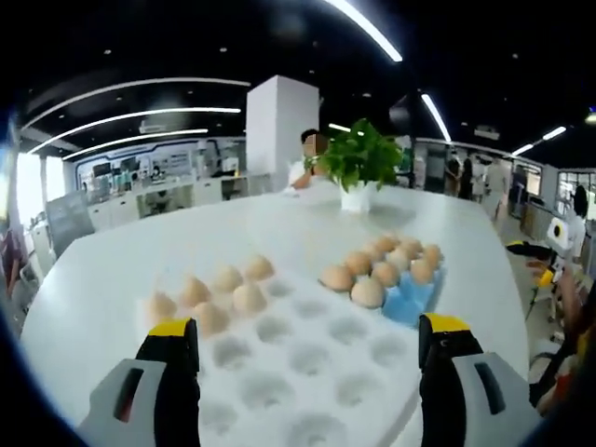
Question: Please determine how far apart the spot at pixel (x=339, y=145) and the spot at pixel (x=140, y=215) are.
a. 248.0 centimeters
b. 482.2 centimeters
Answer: a

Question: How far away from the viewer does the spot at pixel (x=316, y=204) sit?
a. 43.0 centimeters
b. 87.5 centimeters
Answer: b

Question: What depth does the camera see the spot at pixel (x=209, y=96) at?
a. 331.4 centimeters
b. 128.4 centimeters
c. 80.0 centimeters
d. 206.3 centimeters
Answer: a

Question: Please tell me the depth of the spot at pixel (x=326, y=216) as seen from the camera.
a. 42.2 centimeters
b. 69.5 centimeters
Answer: b

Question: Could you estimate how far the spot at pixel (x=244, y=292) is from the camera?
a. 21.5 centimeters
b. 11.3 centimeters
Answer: a

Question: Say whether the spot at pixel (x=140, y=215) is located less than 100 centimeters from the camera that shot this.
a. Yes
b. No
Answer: b

